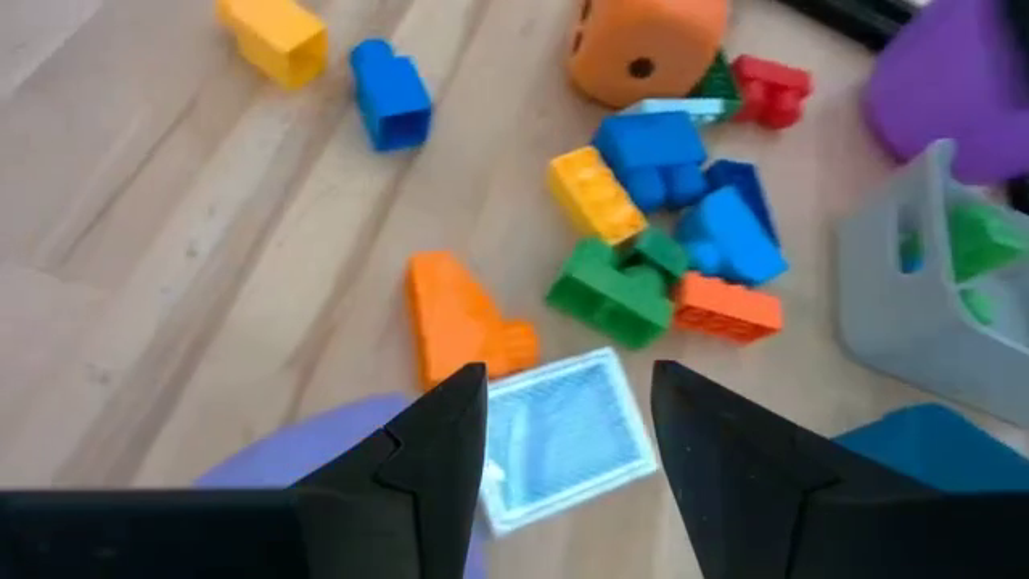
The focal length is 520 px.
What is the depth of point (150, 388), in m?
0.223
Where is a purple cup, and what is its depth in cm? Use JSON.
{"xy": [944, 89], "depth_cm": 38.1}
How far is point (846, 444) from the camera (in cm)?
29.0
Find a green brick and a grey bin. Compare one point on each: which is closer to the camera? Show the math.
Green brick: at (613, 298), depth ≈ 27.2 cm
Grey bin: at (912, 335), depth ≈ 30.1 cm
Comparison: 27.2 < 30.1
Closer to the camera: green brick
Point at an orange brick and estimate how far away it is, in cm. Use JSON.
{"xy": [727, 311], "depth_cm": 29.1}
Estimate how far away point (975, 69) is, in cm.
36.1
